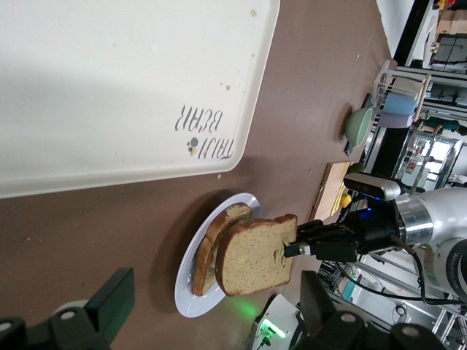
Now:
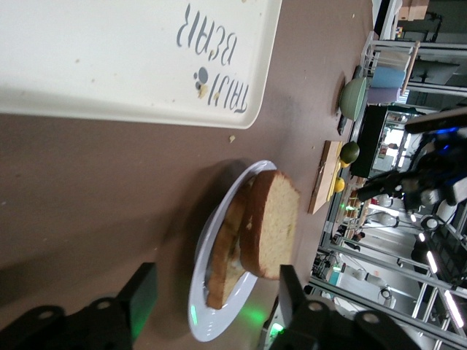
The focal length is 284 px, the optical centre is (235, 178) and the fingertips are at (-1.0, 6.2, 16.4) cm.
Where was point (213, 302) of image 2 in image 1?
[196, 290]
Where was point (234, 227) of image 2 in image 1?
[212, 241]
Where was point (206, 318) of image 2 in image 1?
[190, 301]
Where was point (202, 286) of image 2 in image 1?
[188, 278]
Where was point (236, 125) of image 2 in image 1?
[221, 169]
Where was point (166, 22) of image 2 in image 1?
[168, 120]
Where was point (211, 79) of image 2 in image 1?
[201, 142]
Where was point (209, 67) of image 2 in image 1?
[199, 136]
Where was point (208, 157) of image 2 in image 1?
[198, 191]
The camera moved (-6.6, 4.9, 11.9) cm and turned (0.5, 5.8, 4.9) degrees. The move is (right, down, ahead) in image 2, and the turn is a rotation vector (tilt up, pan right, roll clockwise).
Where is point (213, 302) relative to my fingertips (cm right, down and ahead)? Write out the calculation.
Same point in image 1: (196, 290)
Lens distortion: small
With the camera's turn undone = (196, 290) rotated by (-0.5, -5.8, -4.9) degrees = (176, 299)
Shift in x = 176 - 213 = -37 px
Pixels from centre = 176 - 235 = -59 px
Depth = (focal length × move right - pixels from centre × move ahead) / shift = (284 × (-6.6) - (-59) × 11.9) / (-37) = (-1874.4 - (-702.1)) / (-37) = -1172.3 / (-37) = 31.7 cm
Right of the camera = (x - centre x) × depth / focal length = (213 - 235) × 31.7 / 284 = -2.5 cm
Down from the camera = (y - centre y) × depth / focal length = (302 - 178) × 31.7 / 284 = 13.8 cm
From the fingertips = (right, down, depth) - fingertips = (-2.5, 13.8, 31.7) - (-1.0, 6.2, 16.4) = (-1.5, 7.6, 15.3) cm
Between the fingers? no
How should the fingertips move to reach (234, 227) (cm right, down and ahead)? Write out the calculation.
Same point in image 1: (212, 241)
Lens distortion: small
With the camera's turn undone = (212, 241) rotated by (-0.5, -5.8, -4.9) degrees = (188, 247)
Shift in x = 188 - 234 = -46 px
Pixels from centre = 188 - 235 = -47 px
Depth = (focal length × move right - pixels from centre × move ahead) / shift = (284 × (-6.6) - (-47) × 11.9) / (-46) = (-1874.4 - (-559.3)) / (-46) = -1315.1 / (-46) = 28.6 cm
Right of the camera = (x - centre x) × depth / focal length = (234 - 235) × 28.6 / 284 = -0.1 cm
Down from the camera = (y - centre y) × depth / focal length = (227 - 178) × 28.6 / 284 = 4.9 cm
From the fingertips = (right, down, depth) - fingertips = (-0.1, 4.9, 28.6) - (-1.0, 6.2, 16.4) = (0.9, -1.3, 12.2) cm
Between the fingers? no
